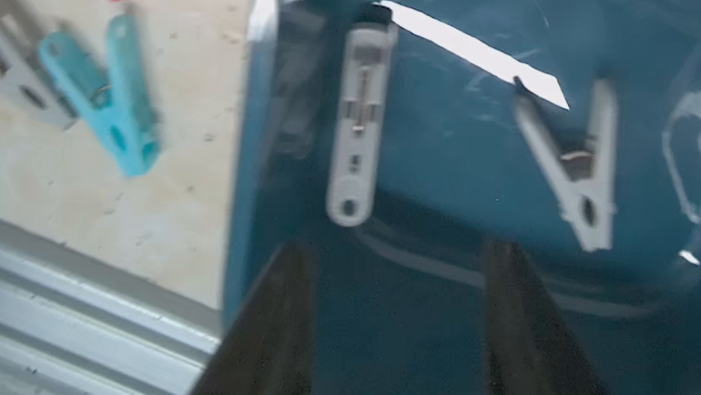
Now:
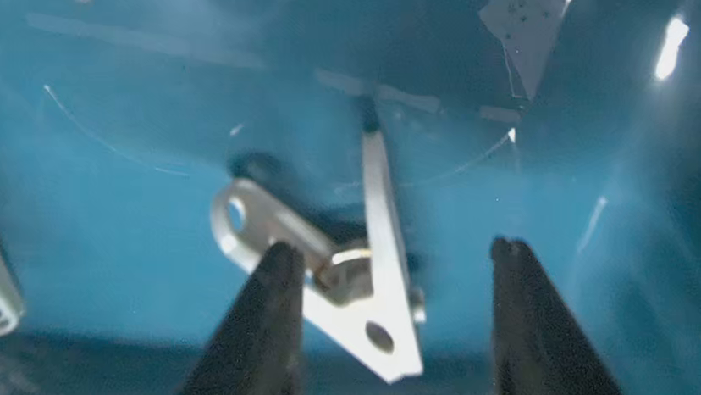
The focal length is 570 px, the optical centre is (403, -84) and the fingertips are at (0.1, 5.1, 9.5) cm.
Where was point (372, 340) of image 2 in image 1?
[584, 212]
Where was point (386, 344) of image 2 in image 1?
[591, 218]
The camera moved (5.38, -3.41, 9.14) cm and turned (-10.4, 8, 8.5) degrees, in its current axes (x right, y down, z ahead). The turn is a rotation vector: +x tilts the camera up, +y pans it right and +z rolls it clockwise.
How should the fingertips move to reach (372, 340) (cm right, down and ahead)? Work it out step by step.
Match in image 1: (584, 212)
Lens distortion: small
Without the rotation = (584, 212) rotated by (10.4, -8, -8.5) degrees = (521, 62)
Shift in y = 62 - 340 = -278 px
Pixels from centre = 62 - (-84) = 146 px
Depth = (focal length * move down - pixels from centre * move ahead) / shift = (570 * (-3.41) - 146 * 9.14) / (-278) = (-1943.7 - 1334.44) / (-278) = -3278.14 / (-278) = 11.8 cm
Right of the camera: about -0.6 cm
Down from the camera: about 8.2 cm
From the fingertips = (right, down, depth) - fingertips = (-0.6, 8.2, 11.8) - (0.1, 5.1, 9.5) = (-0.7, 3.1, 2.3) cm
Is that point where the fingertips would close? no
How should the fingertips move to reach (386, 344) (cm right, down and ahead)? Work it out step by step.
Match in image 1: (591, 218)
Lens distortion: small
Without the rotation = (591, 218) rotated by (10.4, -8, -8.5) degrees = (527, 66)
Shift in y = 66 - 344 = -278 px
Pixels from centre = 66 - (-84) = 150 px
Depth = (focal length * move down - pixels from centre * move ahead) / shift = (570 * (-3.41) - 150 * 9.14) / (-278) = (-1943.7 - 1371) / (-278) = -3314.7 / (-278) = 11.9 cm
Right of the camera: about -0.4 cm
Down from the camera: about 8.3 cm
From the fingertips = (right, down, depth) - fingertips = (-0.4, 8.3, 11.9) - (0.1, 5.1, 9.5) = (-0.5, 3.2, 2.4) cm
Is that point where the fingertips would close? no
